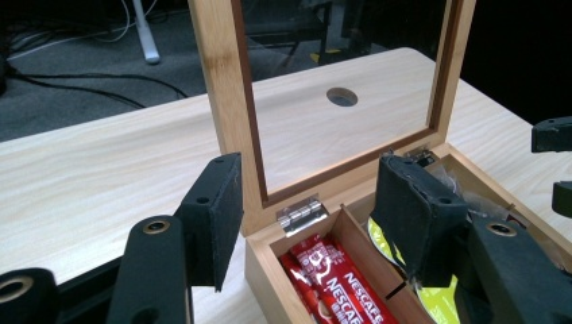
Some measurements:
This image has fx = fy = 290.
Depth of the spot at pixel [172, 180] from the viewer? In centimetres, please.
32cm
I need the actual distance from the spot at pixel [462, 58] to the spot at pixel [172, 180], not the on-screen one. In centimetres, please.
31cm
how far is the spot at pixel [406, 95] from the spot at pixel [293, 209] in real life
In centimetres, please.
14cm
